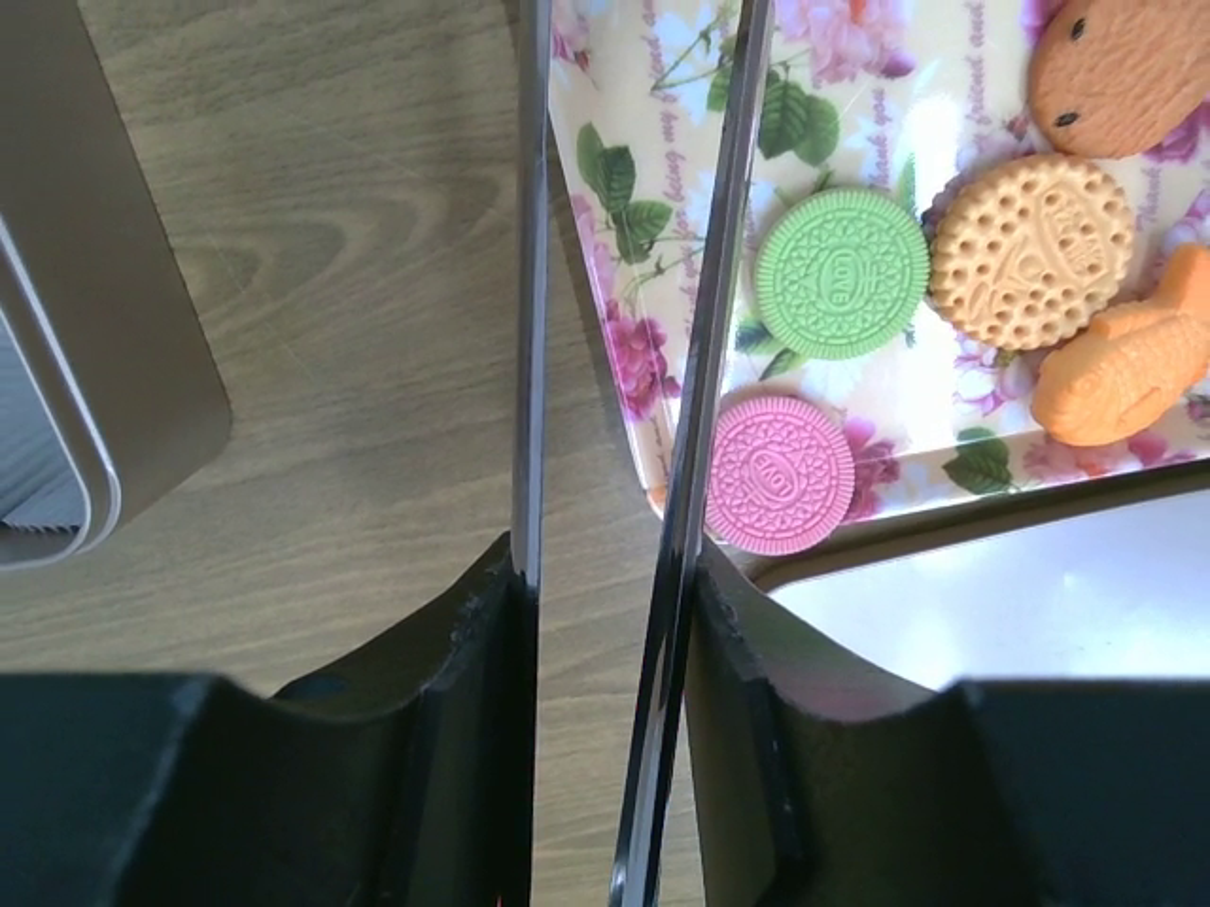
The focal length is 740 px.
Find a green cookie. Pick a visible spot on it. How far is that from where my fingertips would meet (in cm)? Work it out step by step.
Where the fingertips would meet: pixel (602, 547), depth ~ 14.9 cm
Green cookie: pixel (842, 274), depth ~ 19.0 cm
Ahead = object depth - fingertip depth = 19.0 - 14.9 = 4.1 cm
Right of the fingertips ~ 6.1 cm
Down from the fingertips ~ -6.5 cm
Straight-line distance = sqrt(ahead**2 + right**2 + down**2) = sqrt(4.1**2 + 6.1**2 + (-6.5)**2) = 9.8 cm
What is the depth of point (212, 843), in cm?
3.7
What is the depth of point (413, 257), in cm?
20.3
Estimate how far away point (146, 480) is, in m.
0.186
